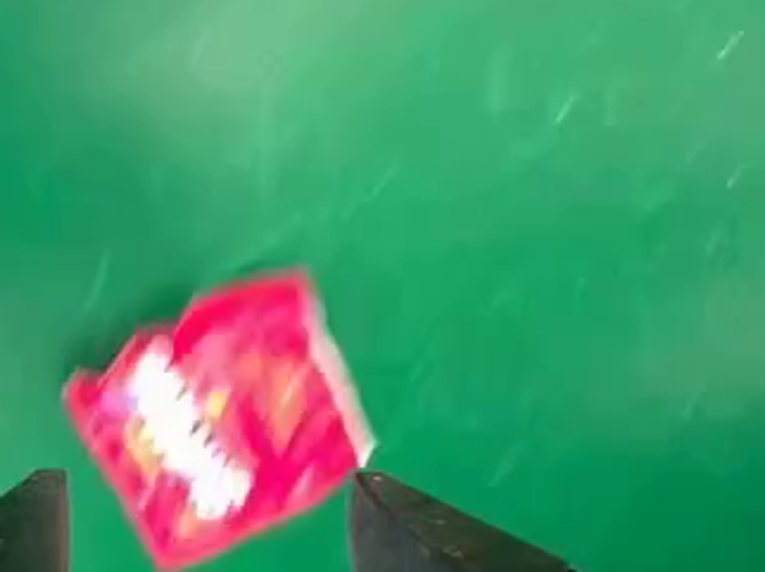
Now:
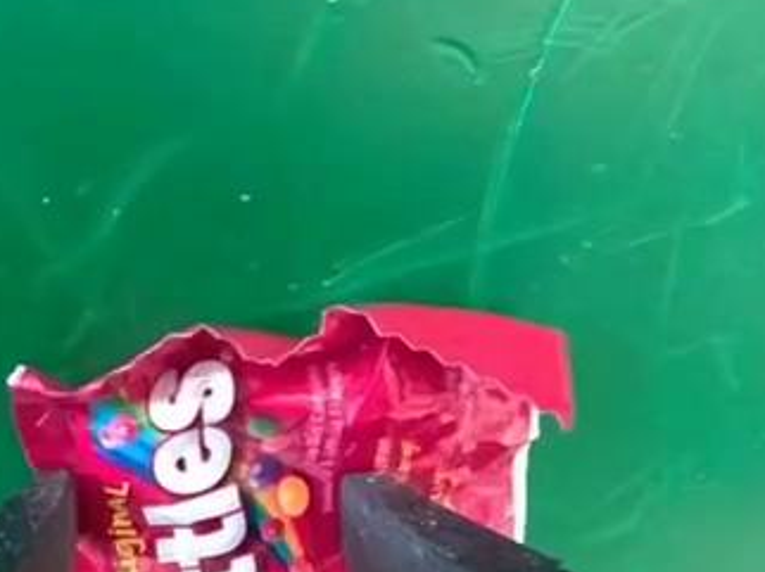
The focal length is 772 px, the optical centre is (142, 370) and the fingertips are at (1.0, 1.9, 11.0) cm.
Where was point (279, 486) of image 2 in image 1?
[211, 395]
